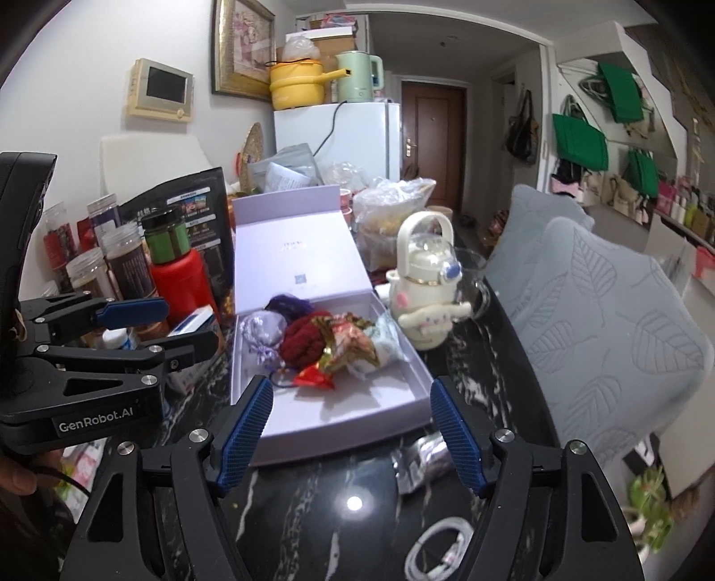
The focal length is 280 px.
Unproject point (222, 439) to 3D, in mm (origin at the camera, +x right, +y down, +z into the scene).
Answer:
(-42, 43, 74)

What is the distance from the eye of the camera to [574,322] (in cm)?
36.4

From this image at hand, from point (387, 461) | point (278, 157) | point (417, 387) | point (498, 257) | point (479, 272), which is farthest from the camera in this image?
point (498, 257)

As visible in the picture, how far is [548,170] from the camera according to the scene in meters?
1.343

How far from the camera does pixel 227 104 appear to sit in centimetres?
68.6

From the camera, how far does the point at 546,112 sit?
1.133 metres

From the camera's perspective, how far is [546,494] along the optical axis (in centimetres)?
19.3

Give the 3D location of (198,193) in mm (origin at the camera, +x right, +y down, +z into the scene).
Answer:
(-281, -205, 418)

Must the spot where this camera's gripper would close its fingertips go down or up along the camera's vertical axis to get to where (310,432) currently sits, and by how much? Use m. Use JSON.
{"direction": "down", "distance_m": 0.086}

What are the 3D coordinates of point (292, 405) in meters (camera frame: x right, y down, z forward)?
(-0.075, 0.126, 0.325)

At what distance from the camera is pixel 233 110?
2.410ft

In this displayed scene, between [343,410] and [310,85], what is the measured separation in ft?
3.607

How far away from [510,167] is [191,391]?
2914 millimetres

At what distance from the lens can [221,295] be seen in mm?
506

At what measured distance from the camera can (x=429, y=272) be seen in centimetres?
33.1

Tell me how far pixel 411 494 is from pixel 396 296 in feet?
0.804

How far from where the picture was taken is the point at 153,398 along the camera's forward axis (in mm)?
81

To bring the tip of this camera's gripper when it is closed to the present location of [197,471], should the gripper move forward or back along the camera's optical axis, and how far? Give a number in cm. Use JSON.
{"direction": "back", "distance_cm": 7.0}

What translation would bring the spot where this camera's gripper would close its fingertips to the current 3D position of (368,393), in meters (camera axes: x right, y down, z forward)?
(0.019, 0.077, 0.210)

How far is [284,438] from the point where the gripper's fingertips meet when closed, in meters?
0.159

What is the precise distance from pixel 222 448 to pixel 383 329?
0.959 feet

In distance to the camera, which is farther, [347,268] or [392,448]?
[347,268]

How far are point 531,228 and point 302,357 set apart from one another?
0.826 metres

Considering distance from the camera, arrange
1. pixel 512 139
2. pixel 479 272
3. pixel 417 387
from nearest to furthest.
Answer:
pixel 417 387, pixel 479 272, pixel 512 139

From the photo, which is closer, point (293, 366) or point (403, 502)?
point (403, 502)

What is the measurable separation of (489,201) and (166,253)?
328.7cm

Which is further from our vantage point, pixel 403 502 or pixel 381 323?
pixel 381 323
